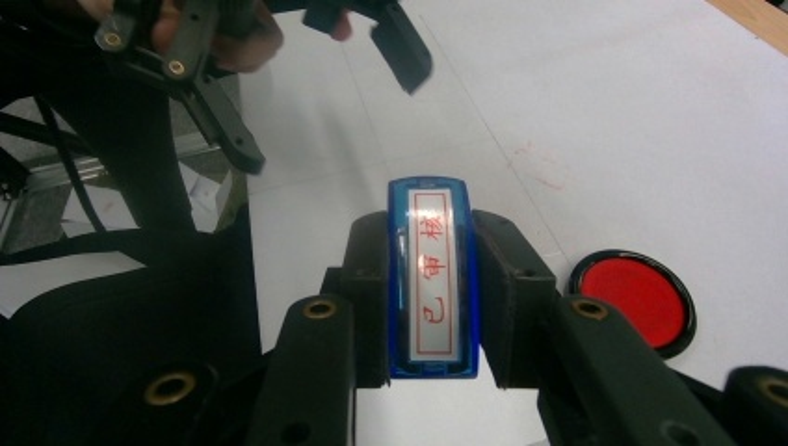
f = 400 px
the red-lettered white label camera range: 94 mm.
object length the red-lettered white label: 40 mm.
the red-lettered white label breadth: 10 mm.
